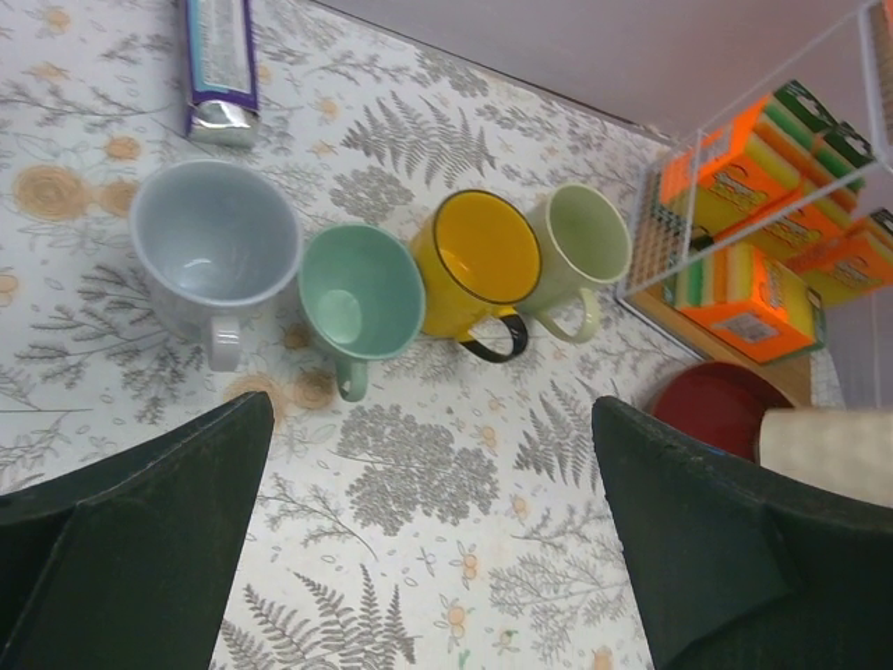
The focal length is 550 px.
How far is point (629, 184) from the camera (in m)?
0.625
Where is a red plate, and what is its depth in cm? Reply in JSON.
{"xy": [715, 401], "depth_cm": 56.3}
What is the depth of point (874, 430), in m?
0.361
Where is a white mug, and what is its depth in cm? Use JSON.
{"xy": [215, 231], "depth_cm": 32.5}
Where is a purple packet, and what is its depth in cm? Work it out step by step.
Location: (221, 70)
Opposite edges: (187, 74), (255, 72)
Apparent size = sqrt((255 - 187)**2 + (74 - 72)**2) = 68 px
Physical size ~ 4.6 cm
Depth = focal length * physical size / apparent size = 550 * 4.6 / 68 = 37.2 cm
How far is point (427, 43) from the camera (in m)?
0.557
